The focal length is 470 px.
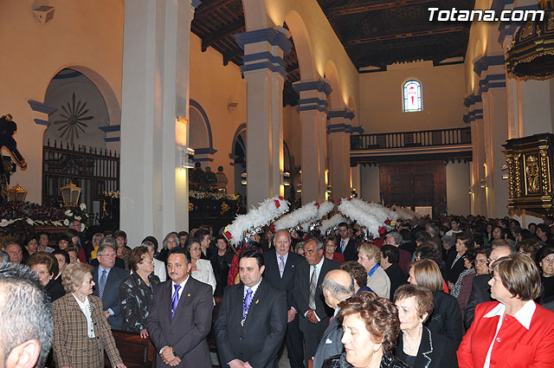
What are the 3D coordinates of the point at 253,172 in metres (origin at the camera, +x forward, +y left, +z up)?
(12.99, 0.66, 0.31)

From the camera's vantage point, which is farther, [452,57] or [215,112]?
[452,57]

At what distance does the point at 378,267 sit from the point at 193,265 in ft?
7.17

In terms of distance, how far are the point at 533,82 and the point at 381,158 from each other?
1569 centimetres

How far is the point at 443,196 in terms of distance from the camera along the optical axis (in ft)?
90.7

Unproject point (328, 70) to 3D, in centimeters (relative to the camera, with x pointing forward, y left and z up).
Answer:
(2222, -244, 537)

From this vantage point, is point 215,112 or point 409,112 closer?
point 215,112

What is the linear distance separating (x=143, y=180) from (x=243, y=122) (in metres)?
16.6

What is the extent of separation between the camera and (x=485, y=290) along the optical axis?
4234 mm

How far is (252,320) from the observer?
3.92 metres

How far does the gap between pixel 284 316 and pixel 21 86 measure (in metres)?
11.7

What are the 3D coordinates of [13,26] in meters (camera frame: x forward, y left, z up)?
(12.38, 6.95, 4.15)

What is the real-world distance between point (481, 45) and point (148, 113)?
47.3 ft

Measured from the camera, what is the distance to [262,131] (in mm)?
12891

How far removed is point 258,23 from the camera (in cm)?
1298

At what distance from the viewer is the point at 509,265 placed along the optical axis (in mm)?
2904

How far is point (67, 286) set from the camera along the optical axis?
3.76m

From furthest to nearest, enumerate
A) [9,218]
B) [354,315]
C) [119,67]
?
1. [119,67]
2. [9,218]
3. [354,315]

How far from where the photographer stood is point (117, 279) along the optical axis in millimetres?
4988

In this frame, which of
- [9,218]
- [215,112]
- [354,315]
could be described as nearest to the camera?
[354,315]

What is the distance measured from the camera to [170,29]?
8.66 m

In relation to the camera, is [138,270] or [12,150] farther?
[12,150]

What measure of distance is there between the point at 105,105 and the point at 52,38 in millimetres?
3987
